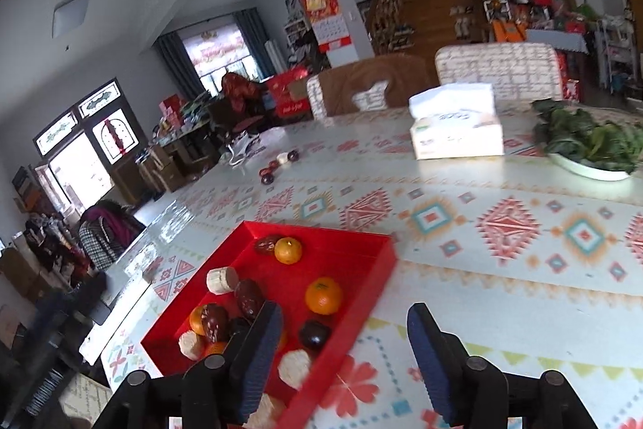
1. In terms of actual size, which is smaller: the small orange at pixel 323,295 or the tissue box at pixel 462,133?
the small orange
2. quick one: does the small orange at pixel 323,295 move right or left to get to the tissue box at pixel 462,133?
right
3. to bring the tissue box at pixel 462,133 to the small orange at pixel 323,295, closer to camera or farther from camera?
closer
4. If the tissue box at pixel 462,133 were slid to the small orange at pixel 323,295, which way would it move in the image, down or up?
down
